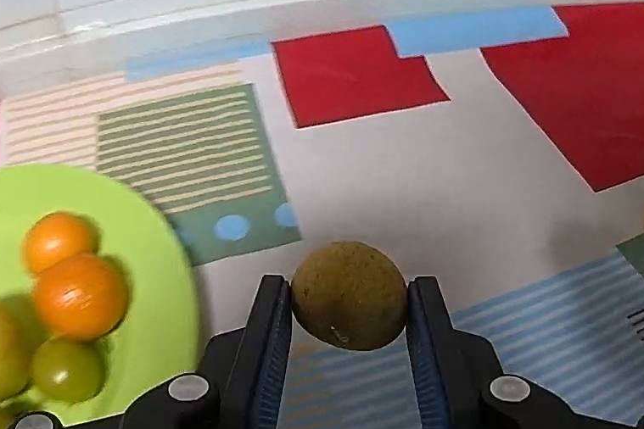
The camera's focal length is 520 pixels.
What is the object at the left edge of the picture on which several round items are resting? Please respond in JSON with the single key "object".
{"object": "green plate"}
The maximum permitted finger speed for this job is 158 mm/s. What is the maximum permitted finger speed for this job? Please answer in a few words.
158 mm/s
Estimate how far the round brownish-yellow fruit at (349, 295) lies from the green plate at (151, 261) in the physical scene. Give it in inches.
5.7 inches
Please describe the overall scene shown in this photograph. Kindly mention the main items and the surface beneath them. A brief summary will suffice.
A black two-fingered gripper grasps a round, brownish-yellow object that resembles a fruit. Below it is a surface with a colourful pattern of red, blue, green and pale areas, some of them striped. At the left, a bright green plate holds several round orange and green fruits.
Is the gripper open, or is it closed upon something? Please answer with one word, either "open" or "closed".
Closed
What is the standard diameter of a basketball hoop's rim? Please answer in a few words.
18 inches (about 46 cm)
